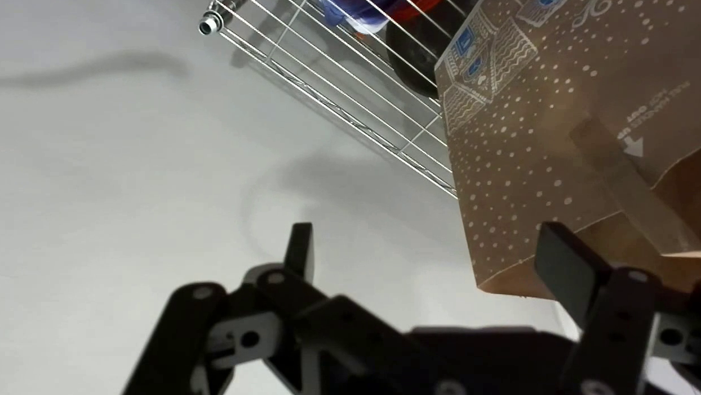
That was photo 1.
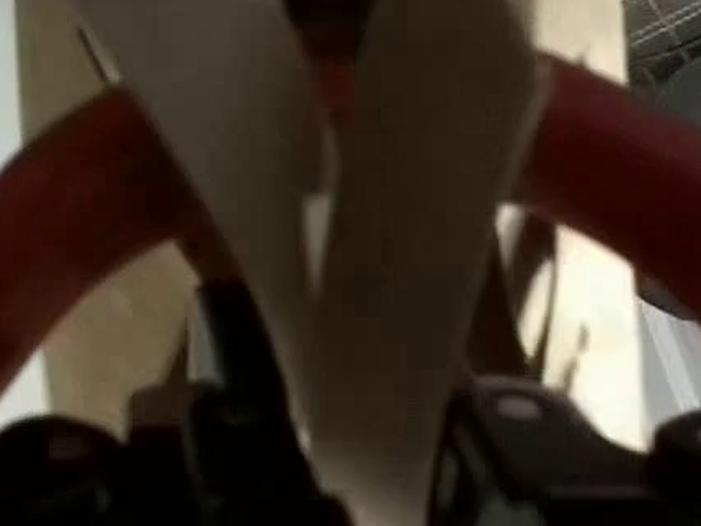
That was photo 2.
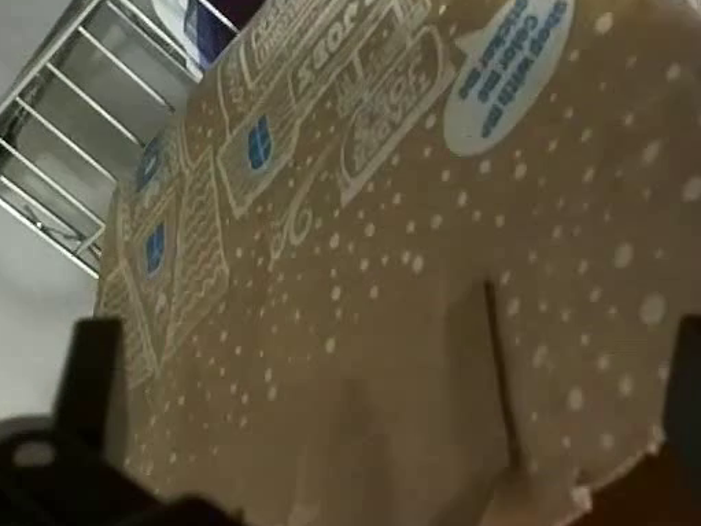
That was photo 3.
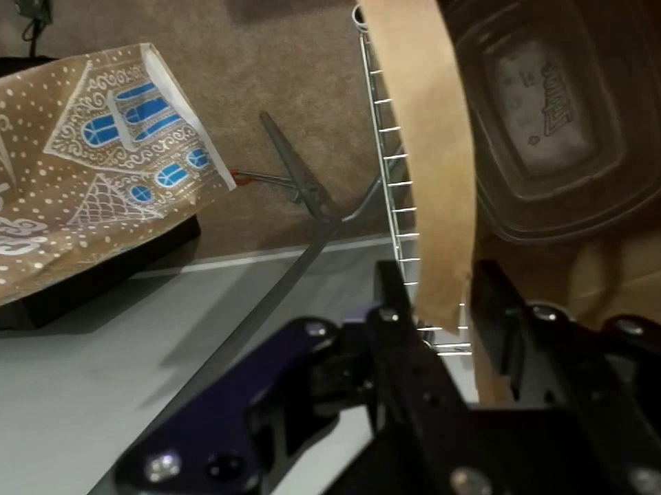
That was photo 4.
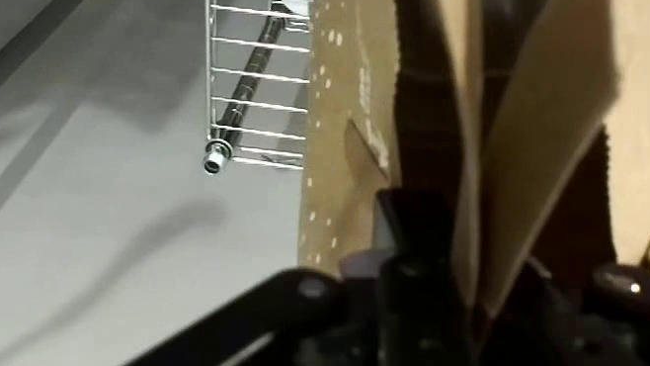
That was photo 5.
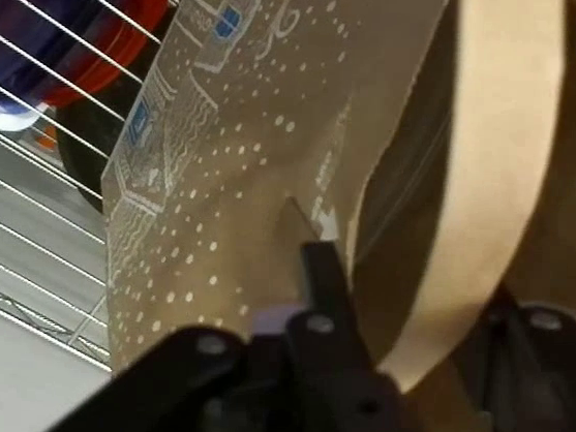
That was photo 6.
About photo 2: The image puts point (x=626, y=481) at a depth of 0.124 m.
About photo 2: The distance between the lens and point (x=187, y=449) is 0.122 m.
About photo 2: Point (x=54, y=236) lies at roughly 0.133 m from the camera.
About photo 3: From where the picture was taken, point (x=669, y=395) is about 0.171 m away.
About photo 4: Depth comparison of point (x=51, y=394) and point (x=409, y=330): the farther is point (x=51, y=394).
